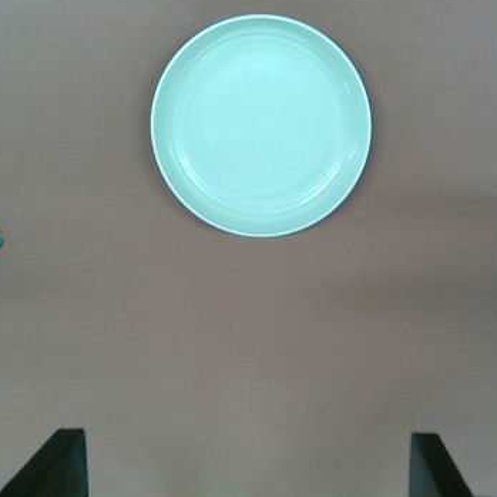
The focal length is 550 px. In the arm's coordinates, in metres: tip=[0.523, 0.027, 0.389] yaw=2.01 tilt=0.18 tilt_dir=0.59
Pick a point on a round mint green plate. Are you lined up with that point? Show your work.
Round mint green plate: at (262, 117)
Spot straight below the gripper: (263, 189)
Offset right in the image: about 0.001 m
Offset up in the image: about 0.069 m
Image right, in the arm's axes = (cos(yaw), sin(yaw)) = (cos(2.01), sin(2.01)) = (-0.425, 0.905)
Image up, in the arm's axes = (-sin(yaw), cos(yaw)) = (-0.905, -0.425)
Move = offset right * image right + offset up * image up = 0.001 * (-0.425, 0.905) + 0.069 * (-0.905, -0.425) = (-0.063, -0.028) m
Target = tip + move = (0.523, 0.027) + (-0.063, -0.028) = (0.460, -0.001) m
Length of the move = sqrt((-0.063)^2 + (-0.028)^2) = 0.069 m
Lined up (within 0.02 m)? 0.069 >= 0.02, so no
